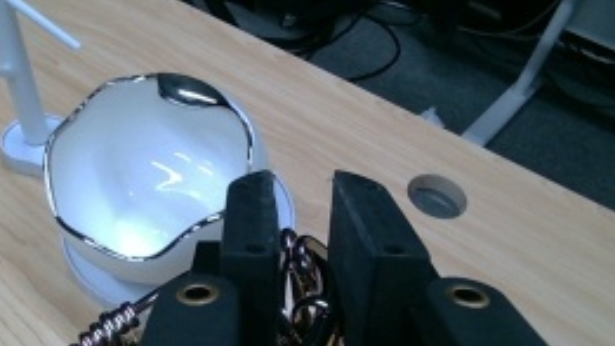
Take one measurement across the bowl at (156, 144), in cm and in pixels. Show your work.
Actual size ~ 12.1 cm
Edge pixels: (73, 247), (223, 98)
Apparent size = sqrt((223 - 73)**2 + (247 - 98)**2) = 211 px
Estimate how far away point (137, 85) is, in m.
0.327
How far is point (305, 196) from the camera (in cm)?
41.3
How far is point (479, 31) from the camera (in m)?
1.785
